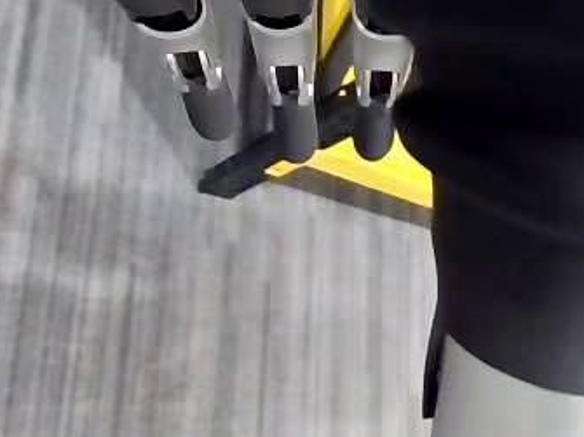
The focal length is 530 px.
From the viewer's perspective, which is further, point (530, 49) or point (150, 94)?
point (150, 94)

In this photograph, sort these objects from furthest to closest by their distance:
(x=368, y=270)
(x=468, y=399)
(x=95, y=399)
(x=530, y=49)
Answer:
(x=368, y=270) > (x=95, y=399) > (x=468, y=399) > (x=530, y=49)

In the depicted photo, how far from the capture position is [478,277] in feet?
0.19

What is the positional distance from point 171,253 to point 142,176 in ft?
0.34

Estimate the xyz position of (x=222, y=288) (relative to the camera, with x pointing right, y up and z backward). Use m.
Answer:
(-0.090, -0.094, -0.739)

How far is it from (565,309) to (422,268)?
937 millimetres

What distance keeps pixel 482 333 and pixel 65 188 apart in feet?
2.17

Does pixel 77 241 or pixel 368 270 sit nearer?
pixel 77 241

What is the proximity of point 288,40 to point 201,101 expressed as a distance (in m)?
0.04

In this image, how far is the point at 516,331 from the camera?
0.06 m

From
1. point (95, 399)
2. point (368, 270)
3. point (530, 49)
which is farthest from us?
point (368, 270)

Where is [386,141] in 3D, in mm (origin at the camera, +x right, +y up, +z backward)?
(31, 26, -174)

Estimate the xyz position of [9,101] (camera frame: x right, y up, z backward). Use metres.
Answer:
(-0.300, 0.127, -0.650)

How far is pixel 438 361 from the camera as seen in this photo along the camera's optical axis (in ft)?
0.24

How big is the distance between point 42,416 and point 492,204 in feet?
2.15

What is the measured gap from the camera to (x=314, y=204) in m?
0.85

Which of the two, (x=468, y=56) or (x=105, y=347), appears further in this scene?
(x=105, y=347)

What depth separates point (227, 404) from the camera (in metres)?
0.72

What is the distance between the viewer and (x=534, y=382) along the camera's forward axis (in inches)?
2.32

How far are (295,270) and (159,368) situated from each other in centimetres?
22.9

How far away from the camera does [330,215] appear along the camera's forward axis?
0.86 metres

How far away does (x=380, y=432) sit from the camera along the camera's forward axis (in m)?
0.84

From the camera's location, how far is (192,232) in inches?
28.82
